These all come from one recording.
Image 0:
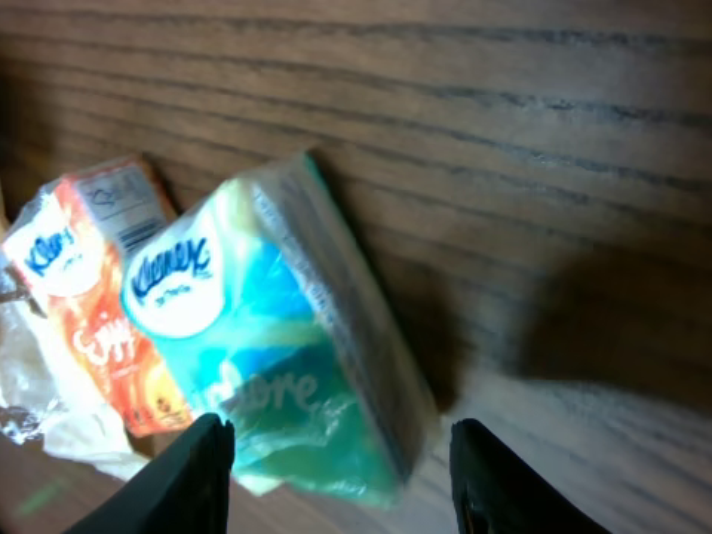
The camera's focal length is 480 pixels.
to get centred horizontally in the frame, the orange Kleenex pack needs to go right.
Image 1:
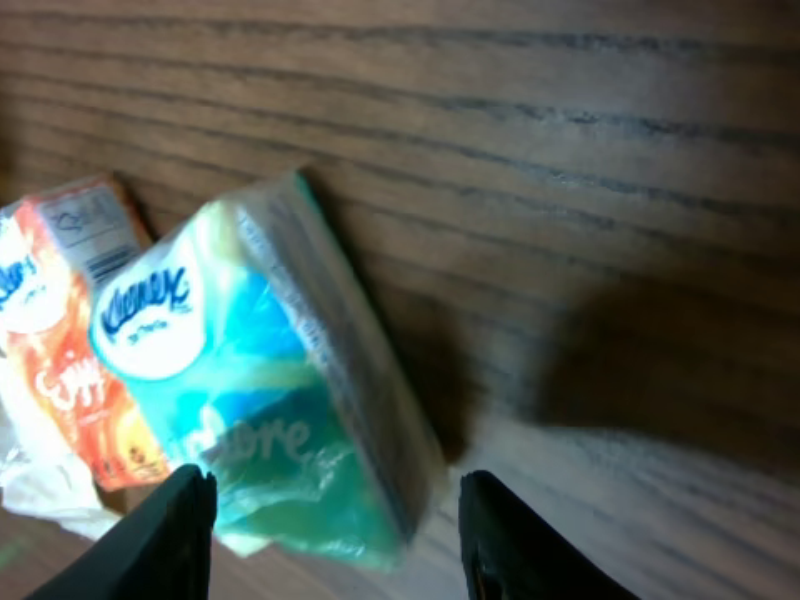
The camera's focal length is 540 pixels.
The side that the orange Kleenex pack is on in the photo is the left.
